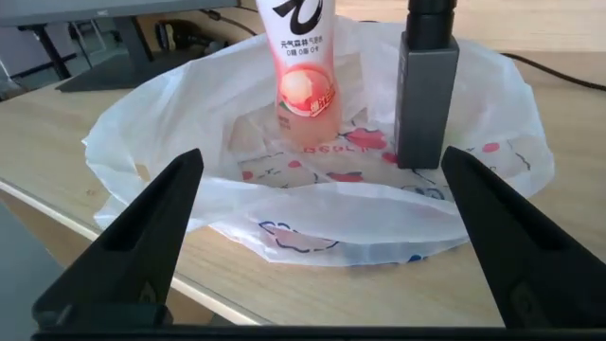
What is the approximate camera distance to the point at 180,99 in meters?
0.28

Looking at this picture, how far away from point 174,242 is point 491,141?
0.24 meters

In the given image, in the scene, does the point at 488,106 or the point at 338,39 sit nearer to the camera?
the point at 488,106

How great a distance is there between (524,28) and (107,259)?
1.892 feet

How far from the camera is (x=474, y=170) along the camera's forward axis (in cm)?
10.2

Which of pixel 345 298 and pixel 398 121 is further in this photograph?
pixel 398 121

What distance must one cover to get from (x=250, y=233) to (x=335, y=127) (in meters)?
0.16

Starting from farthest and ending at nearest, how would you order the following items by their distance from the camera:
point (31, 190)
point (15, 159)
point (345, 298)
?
1. point (15, 159)
2. point (31, 190)
3. point (345, 298)

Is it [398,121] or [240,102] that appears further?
[240,102]

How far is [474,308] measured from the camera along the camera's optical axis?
175 millimetres

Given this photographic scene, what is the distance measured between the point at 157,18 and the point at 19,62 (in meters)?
0.56

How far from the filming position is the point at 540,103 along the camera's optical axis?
345 mm

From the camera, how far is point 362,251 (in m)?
0.20

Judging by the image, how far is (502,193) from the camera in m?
0.09

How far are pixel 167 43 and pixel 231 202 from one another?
2.115 ft

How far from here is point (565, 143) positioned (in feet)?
0.93

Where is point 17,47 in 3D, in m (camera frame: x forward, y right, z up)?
(0.929, -0.864, 0.377)

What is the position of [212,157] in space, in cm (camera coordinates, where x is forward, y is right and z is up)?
(30.5, -8.9, 1.4)

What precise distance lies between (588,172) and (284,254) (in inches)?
9.96

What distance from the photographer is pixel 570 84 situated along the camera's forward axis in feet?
1.22

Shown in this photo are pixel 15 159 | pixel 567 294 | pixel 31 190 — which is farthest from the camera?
pixel 15 159

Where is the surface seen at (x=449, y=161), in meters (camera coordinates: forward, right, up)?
(0.116, 0.055, 0.004)

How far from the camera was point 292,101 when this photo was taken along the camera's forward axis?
290 millimetres
